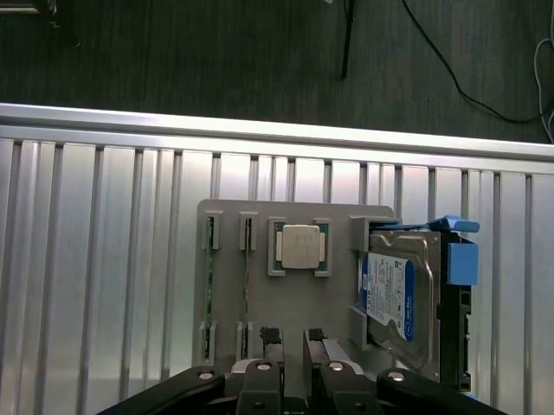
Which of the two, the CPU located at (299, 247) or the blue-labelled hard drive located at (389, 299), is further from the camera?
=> The CPU sits farther back.
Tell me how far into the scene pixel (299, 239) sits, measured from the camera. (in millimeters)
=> Around 342 mm.
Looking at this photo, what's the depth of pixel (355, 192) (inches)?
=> Estimated at 15 in.
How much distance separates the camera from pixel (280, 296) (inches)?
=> Looks like 14 in.
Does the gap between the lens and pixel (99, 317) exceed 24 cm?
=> Yep.
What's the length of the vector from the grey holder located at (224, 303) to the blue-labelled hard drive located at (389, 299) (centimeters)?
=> I get 16 cm.
